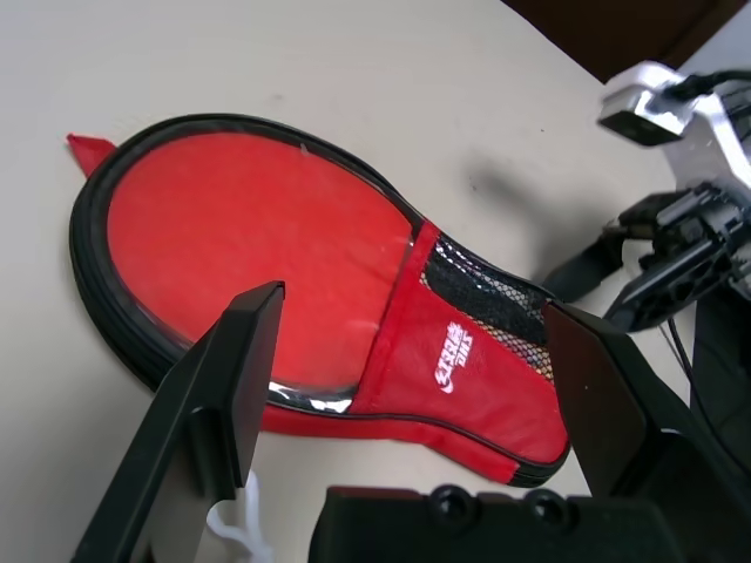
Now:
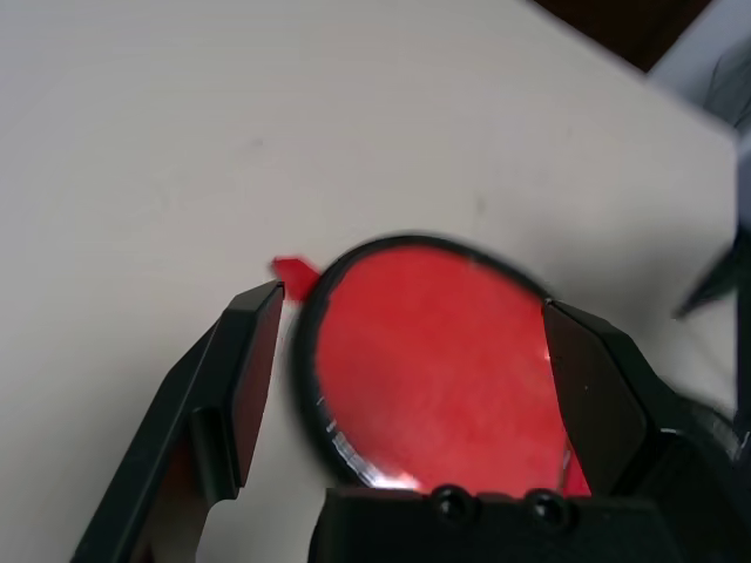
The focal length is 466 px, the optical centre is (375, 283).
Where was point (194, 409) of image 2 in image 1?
on the gripper
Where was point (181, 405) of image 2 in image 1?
on the gripper
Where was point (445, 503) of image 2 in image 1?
on the gripper
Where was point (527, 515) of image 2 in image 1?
on the gripper
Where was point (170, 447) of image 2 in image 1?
on the gripper
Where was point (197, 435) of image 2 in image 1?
on the gripper
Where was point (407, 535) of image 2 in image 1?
on the gripper
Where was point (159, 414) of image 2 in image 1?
on the gripper
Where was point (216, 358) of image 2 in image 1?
on the gripper
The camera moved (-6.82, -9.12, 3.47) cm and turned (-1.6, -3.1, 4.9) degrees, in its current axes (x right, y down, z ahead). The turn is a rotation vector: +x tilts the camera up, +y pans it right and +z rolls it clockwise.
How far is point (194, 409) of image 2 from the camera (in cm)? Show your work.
Same point in image 1: it moves with the camera, so can't triangulate
Depth by eye: about 7.6 cm
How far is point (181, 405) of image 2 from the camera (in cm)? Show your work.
Same point in image 1: it moves with the camera, so can't triangulate
Depth by eye: about 7.7 cm
